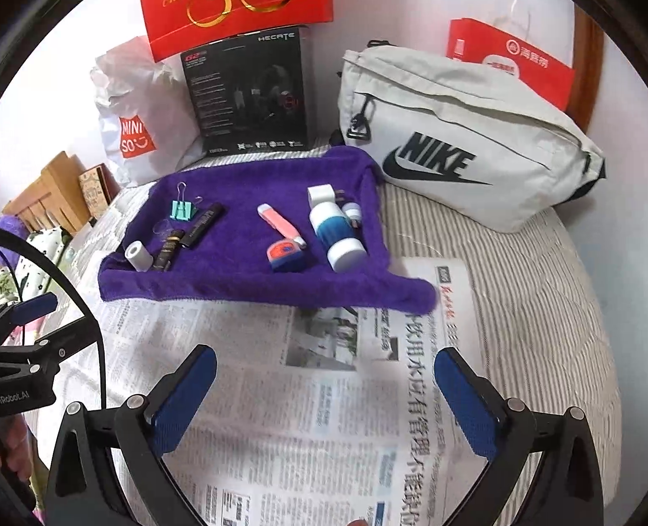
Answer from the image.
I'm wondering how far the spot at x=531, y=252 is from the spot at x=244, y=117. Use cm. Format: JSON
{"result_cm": 50.2}
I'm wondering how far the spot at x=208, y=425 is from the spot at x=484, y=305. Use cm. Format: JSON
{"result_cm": 28.6}
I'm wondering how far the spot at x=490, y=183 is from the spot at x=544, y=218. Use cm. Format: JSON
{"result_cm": 18.5}
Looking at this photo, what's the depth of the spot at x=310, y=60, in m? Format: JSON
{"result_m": 0.342}
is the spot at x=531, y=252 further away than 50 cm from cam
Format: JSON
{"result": false}
